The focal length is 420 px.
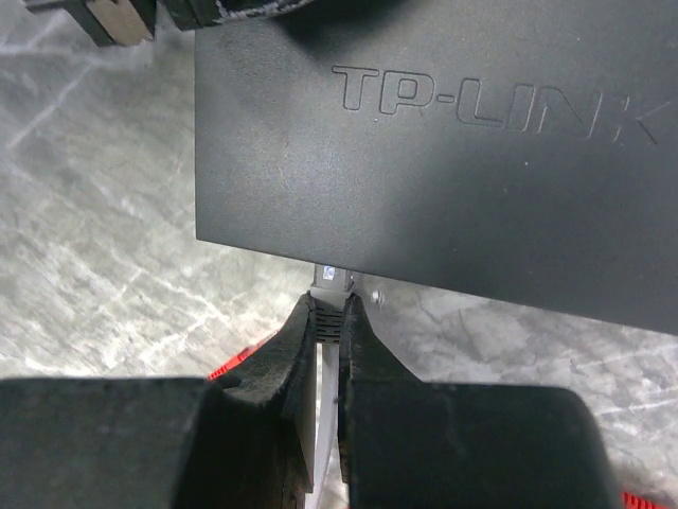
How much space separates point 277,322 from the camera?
16.4 centimetres

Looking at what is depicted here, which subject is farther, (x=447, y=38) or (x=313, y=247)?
(x=313, y=247)

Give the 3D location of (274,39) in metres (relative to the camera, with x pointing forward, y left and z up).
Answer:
(0.108, 0.019, 0.055)

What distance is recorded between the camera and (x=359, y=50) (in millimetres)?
105

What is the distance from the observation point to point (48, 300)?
194 millimetres

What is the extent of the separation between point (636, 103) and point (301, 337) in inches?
3.73

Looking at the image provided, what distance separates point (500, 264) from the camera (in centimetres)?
11.4

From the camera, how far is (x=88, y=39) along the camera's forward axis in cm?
14.9

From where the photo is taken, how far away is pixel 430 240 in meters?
0.117

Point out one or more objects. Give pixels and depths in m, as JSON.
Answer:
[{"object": "small flat matte-black box", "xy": [445, 159], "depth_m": 0.109}, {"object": "pale grey plug", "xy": [334, 284], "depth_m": 0.139}]

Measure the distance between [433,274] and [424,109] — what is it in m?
0.045

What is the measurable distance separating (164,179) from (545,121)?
13.1 centimetres

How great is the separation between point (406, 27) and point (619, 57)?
0.160 feet

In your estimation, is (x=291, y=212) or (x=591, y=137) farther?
(x=291, y=212)

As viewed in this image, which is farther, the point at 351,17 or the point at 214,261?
the point at 214,261

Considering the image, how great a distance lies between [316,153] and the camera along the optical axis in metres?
0.116

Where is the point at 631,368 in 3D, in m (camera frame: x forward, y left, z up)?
(0.133, -0.092, -0.037)

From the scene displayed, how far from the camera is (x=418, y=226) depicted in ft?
0.381
